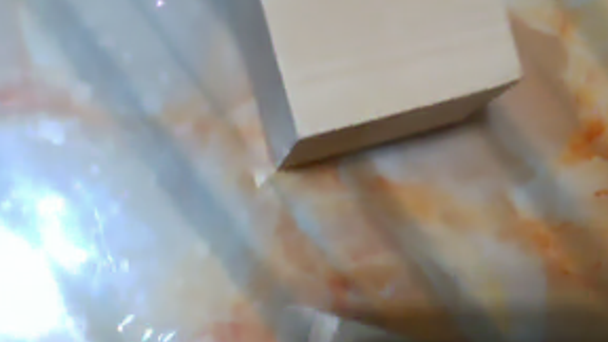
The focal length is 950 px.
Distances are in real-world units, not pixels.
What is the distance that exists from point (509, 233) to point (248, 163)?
86mm

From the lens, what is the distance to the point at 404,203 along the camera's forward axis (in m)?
0.300

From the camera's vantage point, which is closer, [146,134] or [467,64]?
[467,64]

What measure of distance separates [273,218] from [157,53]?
0.062 m

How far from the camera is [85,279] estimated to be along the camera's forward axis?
0.930 ft

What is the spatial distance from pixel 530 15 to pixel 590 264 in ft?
0.267

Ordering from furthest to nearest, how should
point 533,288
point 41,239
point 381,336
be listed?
point 533,288, point 41,239, point 381,336

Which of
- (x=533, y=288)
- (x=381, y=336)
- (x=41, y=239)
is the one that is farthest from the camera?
(x=533, y=288)

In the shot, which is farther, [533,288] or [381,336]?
[533,288]

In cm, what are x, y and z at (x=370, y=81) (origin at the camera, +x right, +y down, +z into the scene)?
(1.7, -2.2, 24.3)

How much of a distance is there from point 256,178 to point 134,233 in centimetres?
4.1

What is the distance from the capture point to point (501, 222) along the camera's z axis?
0.304 m

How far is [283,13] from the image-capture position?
241 millimetres

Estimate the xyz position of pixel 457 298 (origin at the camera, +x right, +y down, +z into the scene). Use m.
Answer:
(0.048, 0.040, 0.299)

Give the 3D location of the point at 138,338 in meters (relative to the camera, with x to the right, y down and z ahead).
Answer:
(-0.050, 0.051, 0.284)

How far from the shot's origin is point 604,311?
0.306 metres

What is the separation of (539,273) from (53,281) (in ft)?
0.496

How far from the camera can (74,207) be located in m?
0.286

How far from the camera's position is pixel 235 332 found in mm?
288

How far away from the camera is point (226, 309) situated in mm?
289

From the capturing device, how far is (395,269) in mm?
298

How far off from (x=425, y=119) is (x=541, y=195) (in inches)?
2.26
